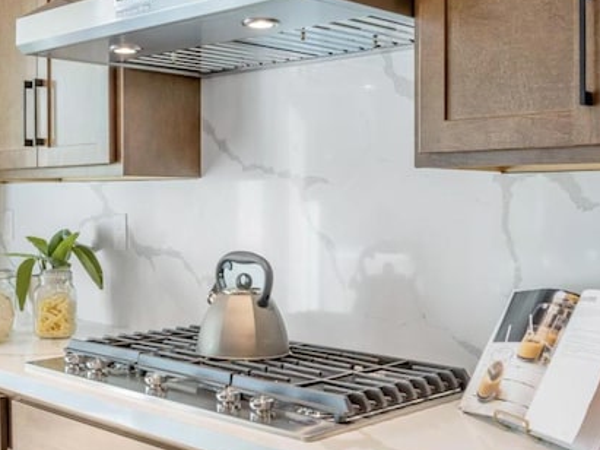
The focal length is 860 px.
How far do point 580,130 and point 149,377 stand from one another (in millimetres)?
906

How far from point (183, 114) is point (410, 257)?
779 millimetres

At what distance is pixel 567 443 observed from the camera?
4.08 ft

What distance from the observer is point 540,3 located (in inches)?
52.1

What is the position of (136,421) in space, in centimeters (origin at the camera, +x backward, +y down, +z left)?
(-154, 35, 29)

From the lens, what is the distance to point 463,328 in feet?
5.89

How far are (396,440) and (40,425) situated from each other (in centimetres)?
82

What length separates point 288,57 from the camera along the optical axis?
2.03 m

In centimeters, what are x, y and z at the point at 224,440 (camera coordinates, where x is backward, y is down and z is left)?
(-138, 34, 12)

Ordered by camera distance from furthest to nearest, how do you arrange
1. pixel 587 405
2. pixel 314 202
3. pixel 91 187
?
pixel 91 187 > pixel 314 202 > pixel 587 405

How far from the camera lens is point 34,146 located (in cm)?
235

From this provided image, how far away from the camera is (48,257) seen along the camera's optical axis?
2.48 m

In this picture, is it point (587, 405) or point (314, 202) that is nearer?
point (587, 405)

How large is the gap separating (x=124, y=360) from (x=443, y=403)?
675 mm

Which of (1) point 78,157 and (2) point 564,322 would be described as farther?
(1) point 78,157

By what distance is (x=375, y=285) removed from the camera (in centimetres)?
195

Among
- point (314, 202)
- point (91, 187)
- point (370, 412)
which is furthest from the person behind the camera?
point (91, 187)

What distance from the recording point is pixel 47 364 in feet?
6.30

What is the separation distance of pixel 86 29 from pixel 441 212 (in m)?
0.83

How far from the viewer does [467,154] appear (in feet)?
4.68

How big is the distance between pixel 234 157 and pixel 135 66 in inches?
13.9

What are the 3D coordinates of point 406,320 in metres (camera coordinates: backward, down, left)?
(-1.89, 0.21, -0.23)

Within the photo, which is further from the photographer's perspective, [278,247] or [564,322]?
[278,247]
